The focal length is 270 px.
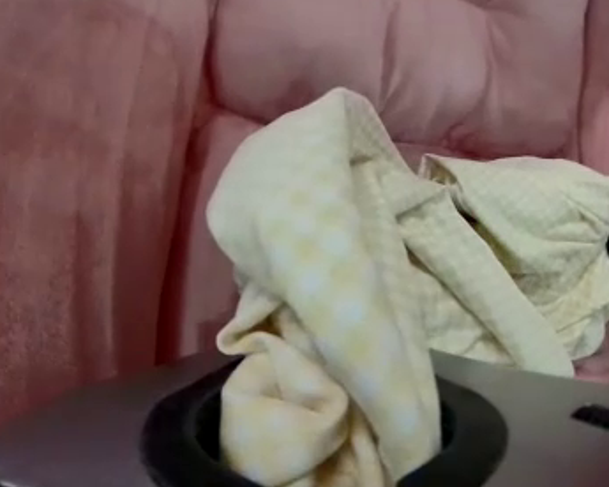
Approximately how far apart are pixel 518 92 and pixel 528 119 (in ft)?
0.10

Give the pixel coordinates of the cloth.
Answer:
[325,339]

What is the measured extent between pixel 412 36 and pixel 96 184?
0.22 metres

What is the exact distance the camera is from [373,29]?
0.498 ft

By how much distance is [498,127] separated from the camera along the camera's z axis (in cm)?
20.0

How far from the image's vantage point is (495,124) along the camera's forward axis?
0.649ft

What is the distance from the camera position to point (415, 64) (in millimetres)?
171

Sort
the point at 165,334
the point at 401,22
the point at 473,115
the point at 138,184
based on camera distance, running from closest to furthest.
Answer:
the point at 138,184 < the point at 165,334 < the point at 401,22 < the point at 473,115

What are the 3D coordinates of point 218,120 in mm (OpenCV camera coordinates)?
(-60, -82, 165)

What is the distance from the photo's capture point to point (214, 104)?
0.526 ft

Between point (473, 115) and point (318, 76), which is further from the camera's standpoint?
point (473, 115)

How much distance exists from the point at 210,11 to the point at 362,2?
0.10 metres

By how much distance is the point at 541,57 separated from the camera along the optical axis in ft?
0.52

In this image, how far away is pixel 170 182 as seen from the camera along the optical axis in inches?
5.04

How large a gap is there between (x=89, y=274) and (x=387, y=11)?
236mm

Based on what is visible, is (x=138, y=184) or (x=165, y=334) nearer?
(x=138, y=184)

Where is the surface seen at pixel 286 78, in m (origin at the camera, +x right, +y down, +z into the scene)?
(-0.013, -0.111, 0.159)

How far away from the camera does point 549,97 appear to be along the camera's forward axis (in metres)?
0.18
